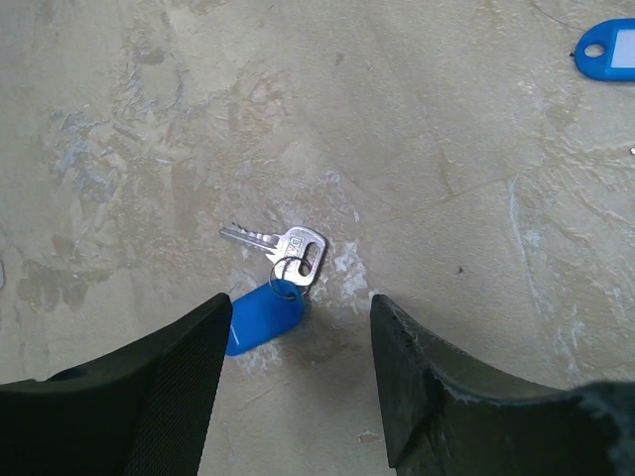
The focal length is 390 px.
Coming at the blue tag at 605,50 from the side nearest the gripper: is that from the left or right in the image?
left
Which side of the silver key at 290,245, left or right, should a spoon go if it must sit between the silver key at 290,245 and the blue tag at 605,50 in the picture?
right
